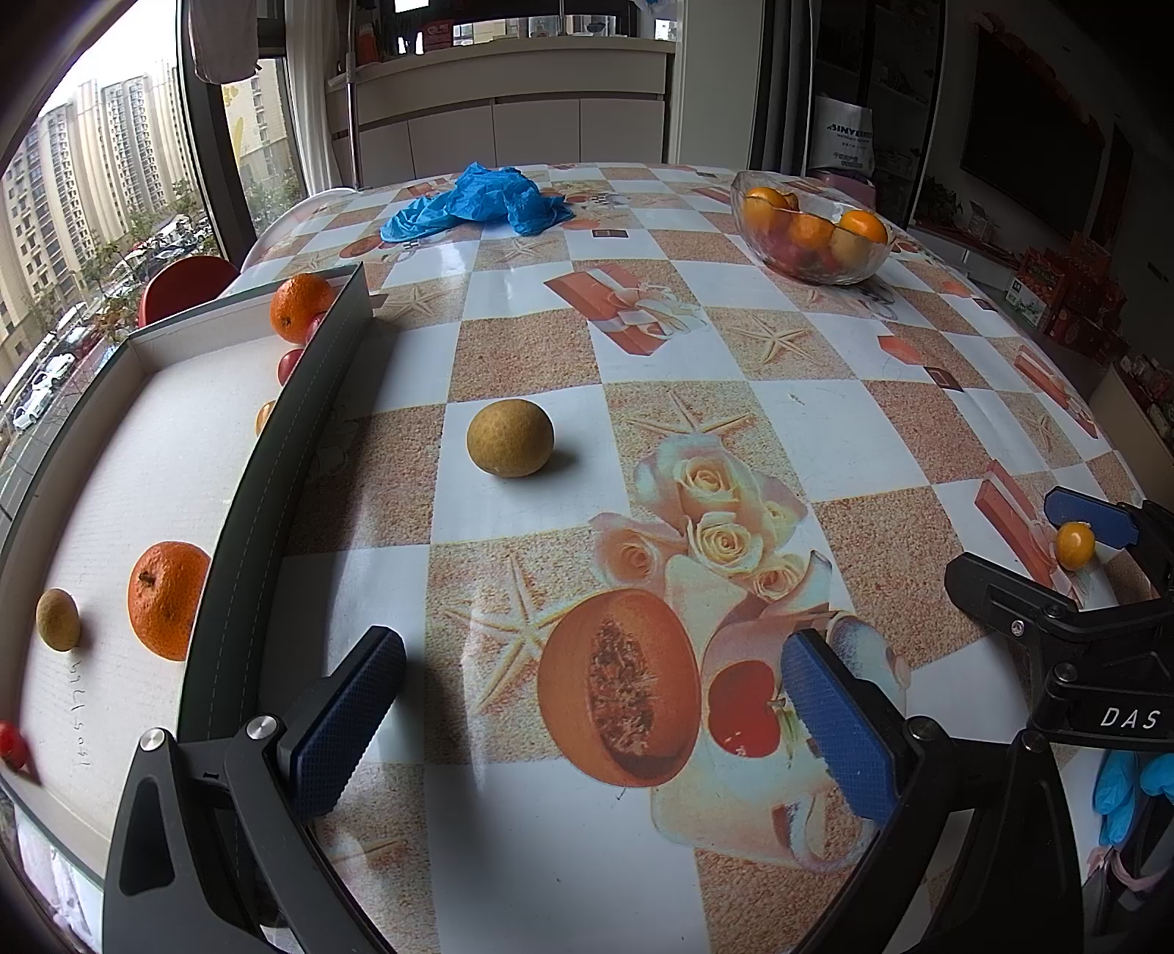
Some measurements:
If this photo were rotated 90 degrees counterclockwise, would the big orange at 307,293 be above or below the brown round fruit at 511,435?
Answer:
below
To swap the brown round fruit at 511,435 and the big orange at 307,293, which way should someone at the camera slide the big orange at 307,293, left or right?
Answer:
right
